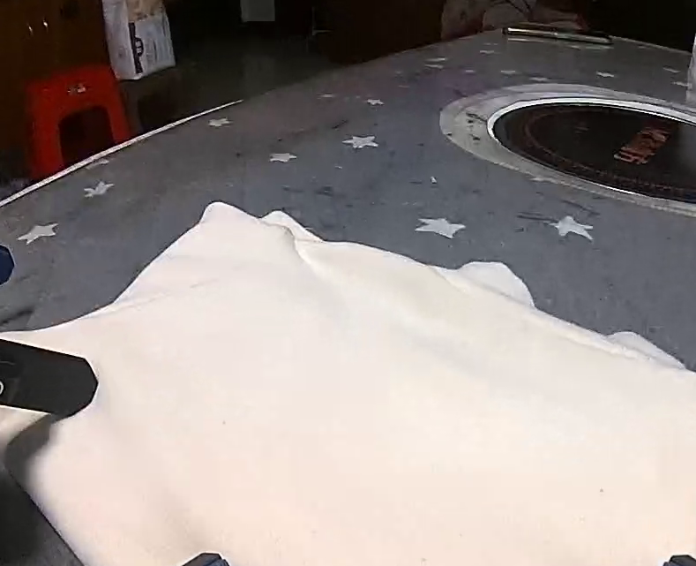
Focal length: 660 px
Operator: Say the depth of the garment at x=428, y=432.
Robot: 0.173 m
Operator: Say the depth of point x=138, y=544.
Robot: 0.152 m
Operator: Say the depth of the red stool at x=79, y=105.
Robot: 1.851 m
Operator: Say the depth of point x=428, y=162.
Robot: 0.414 m
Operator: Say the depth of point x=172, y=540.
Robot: 0.150 m
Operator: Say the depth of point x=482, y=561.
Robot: 0.137 m
